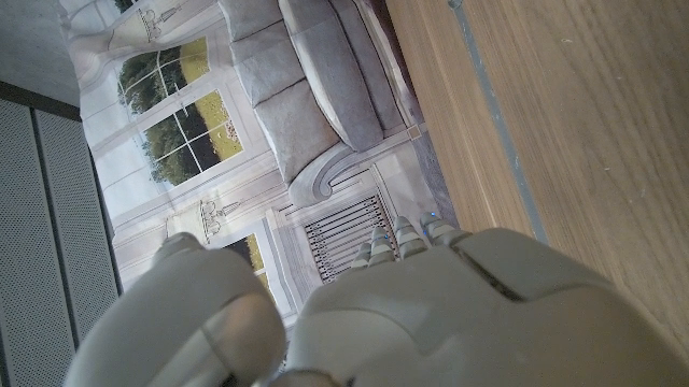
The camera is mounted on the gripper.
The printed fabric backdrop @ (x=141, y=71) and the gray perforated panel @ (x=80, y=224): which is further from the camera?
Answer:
gray perforated panel
